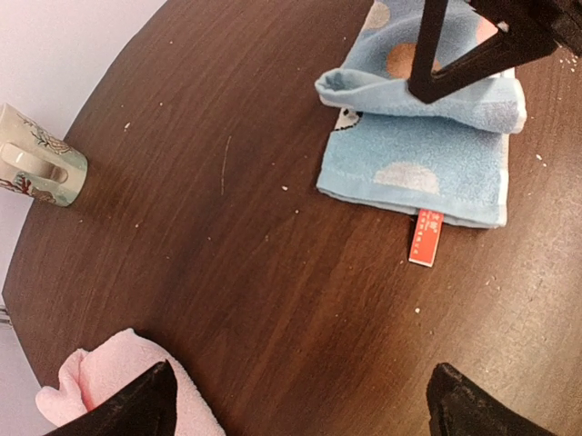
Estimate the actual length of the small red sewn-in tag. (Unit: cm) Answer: Maybe 3.4 cm.
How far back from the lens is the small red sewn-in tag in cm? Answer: It's 17.9 cm away.
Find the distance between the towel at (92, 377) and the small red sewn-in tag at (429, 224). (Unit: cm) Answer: Just about 30.4 cm.
